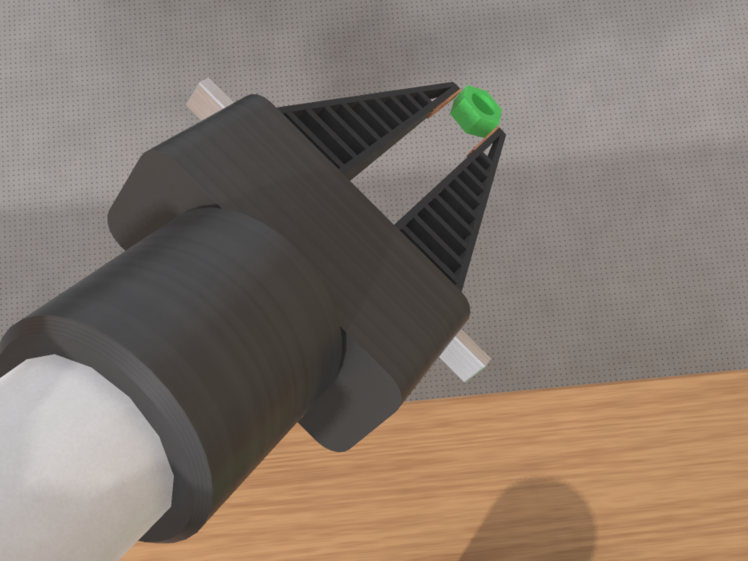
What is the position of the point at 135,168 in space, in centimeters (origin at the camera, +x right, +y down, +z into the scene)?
(-6.8, -3.2, 26.7)

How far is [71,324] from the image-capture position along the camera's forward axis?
207mm

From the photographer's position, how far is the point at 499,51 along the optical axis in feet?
5.256

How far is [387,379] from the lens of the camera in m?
0.259

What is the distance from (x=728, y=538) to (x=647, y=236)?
1013 mm

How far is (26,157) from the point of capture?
1578 mm

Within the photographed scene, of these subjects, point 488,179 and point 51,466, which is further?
point 488,179

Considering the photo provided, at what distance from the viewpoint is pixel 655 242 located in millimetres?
1540

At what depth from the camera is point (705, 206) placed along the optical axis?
155.0cm

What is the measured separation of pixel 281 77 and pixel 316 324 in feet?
4.621

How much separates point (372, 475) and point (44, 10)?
4.338ft

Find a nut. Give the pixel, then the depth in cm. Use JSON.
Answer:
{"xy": [476, 111], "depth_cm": 39.3}

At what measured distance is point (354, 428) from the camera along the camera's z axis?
27.5cm

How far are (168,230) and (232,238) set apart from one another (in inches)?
0.74

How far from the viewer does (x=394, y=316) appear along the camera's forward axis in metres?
0.272

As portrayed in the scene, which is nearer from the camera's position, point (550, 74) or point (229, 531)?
point (229, 531)

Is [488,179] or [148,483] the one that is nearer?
[148,483]

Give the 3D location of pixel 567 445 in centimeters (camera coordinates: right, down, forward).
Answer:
(12.4, 10.6, 59.6)
